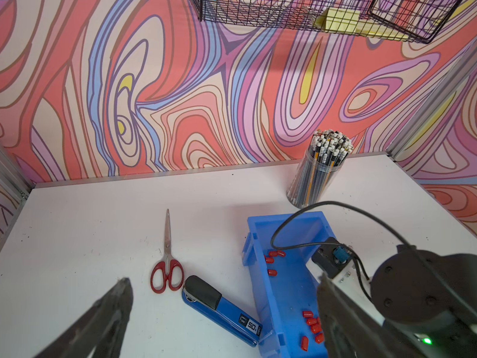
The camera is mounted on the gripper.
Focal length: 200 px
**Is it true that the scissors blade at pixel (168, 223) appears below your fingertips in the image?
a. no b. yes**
a

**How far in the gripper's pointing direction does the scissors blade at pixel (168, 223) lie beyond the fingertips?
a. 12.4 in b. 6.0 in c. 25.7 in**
a

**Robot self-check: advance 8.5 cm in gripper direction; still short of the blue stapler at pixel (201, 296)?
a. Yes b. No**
a

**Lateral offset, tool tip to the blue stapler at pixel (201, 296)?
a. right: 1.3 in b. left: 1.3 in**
b

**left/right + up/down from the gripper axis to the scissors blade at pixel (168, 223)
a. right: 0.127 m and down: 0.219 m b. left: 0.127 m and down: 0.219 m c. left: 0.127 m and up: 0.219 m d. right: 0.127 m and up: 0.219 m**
b

